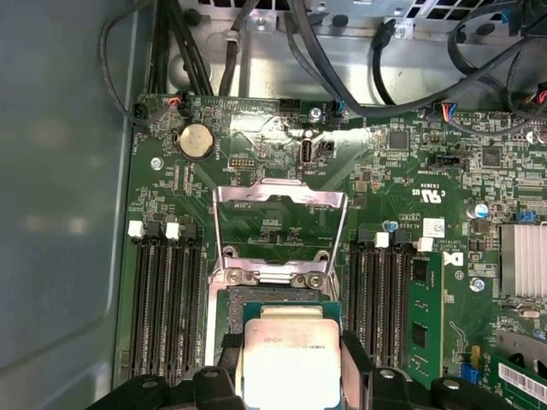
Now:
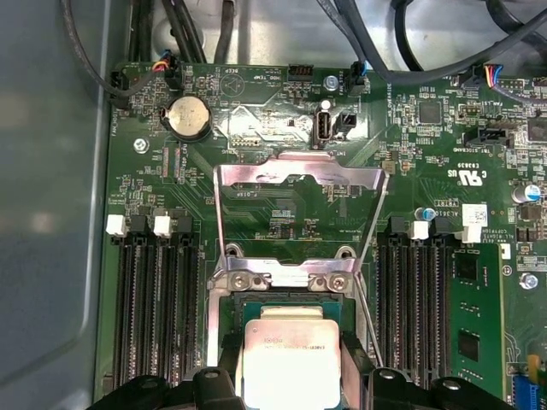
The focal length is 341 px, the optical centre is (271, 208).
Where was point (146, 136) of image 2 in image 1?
[161, 155]
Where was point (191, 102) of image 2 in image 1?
[198, 129]
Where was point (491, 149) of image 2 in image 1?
[449, 172]
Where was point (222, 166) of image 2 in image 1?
[219, 188]
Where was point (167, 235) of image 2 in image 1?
[176, 238]
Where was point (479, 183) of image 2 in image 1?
[439, 200]
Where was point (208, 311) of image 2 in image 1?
[207, 301]
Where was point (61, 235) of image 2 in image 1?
[94, 236]
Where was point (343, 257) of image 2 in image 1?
[320, 260]
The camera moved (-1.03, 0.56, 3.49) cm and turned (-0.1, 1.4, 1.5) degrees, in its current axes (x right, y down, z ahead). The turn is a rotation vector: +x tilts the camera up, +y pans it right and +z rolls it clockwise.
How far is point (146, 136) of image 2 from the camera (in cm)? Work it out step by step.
In image 1: (161, 155)
Lens distortion: small
Without the rotation = (161, 155) rotated by (0.1, -1.4, -1.5) degrees = (150, 157)
Parallax in y = 157 - 136 = 21 px
Pixels from centre = 157 - 208 = -51 px
Depth = (focal length * move down - pixels from centre * move ahead) / parallax = (341 * 0.56 - (-51) * 3.49) / 21 = (190.96 - (-177.99)) / 21 = 368.95 / 21 = 17.6 cm
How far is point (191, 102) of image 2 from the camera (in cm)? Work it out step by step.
In image 1: (198, 129)
Lens distortion: small
Without the rotation = (198, 129) rotated by (0.1, -1.4, -1.5) degrees = (187, 130)
Parallax in y = 130 - 102 = 28 px
Pixels from centre = 130 - 208 = -78 px
Depth = (focal length * move down - pixels from centre * move ahead) / parallax = (341 * 0.56 - (-78) * 3.49) / 28 = (190.96 - (-272.22)) / 28 = 463.18 / 28 = 16.5 cm
